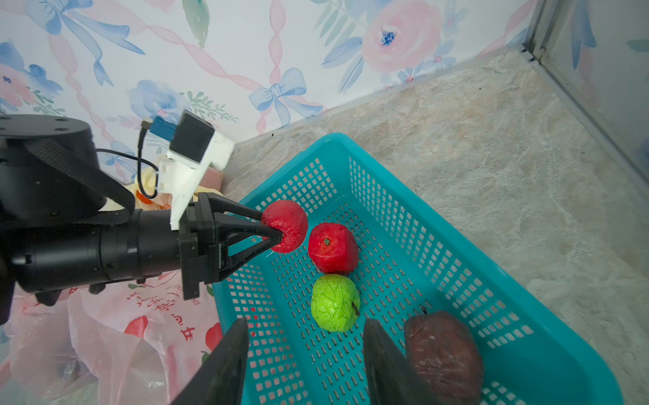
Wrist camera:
the green fruit seen at (x=335, y=303) grasp width = 6.5 cm
camera-nearest of the dark fruit seen at (x=442, y=350) and the green fruit seen at (x=335, y=303) = The dark fruit
